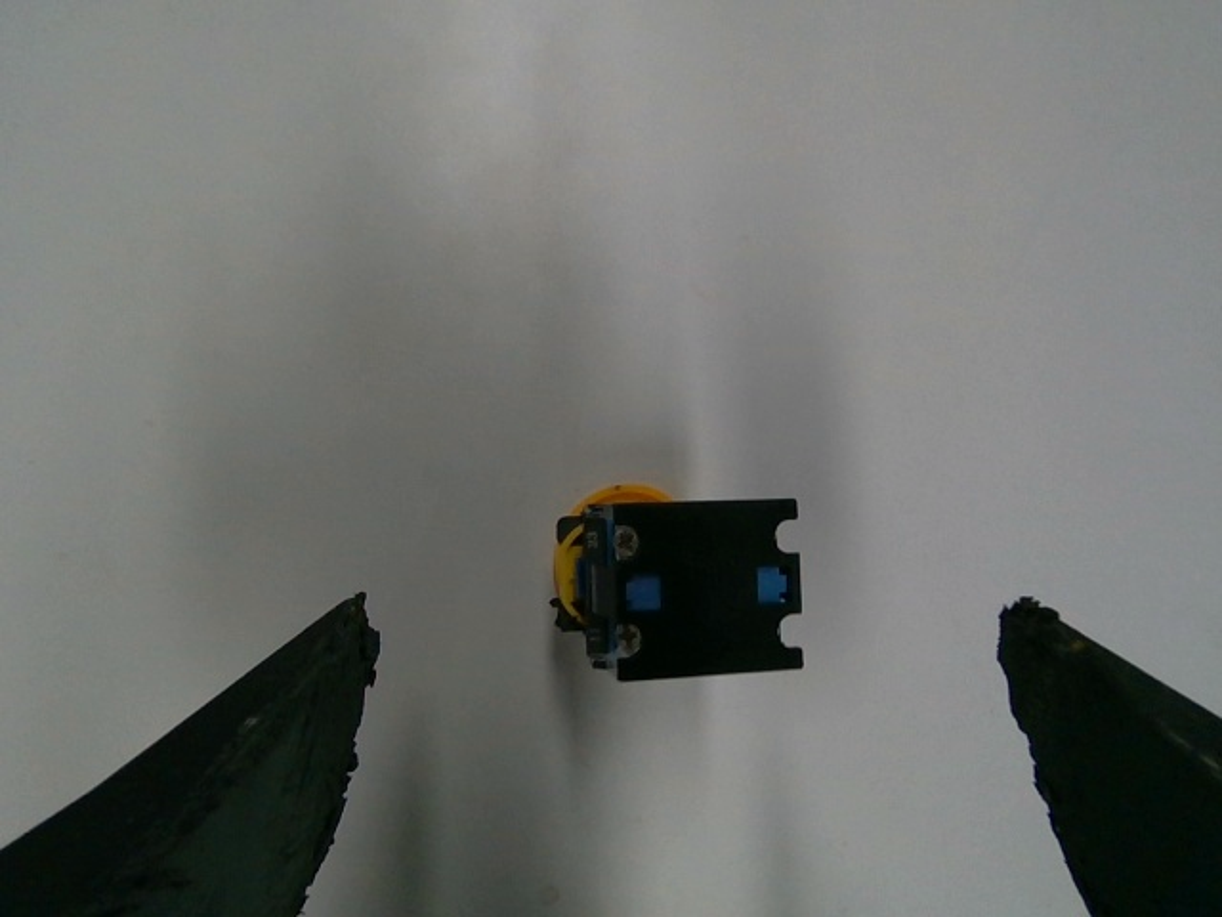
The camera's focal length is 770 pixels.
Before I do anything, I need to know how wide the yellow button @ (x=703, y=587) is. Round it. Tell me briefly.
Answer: Side to side, the width of the yellow button @ (x=703, y=587) is about 3 cm.
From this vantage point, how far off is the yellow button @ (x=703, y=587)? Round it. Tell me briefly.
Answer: The estimated depth of the yellow button @ (x=703, y=587) from the camera is 12 cm.
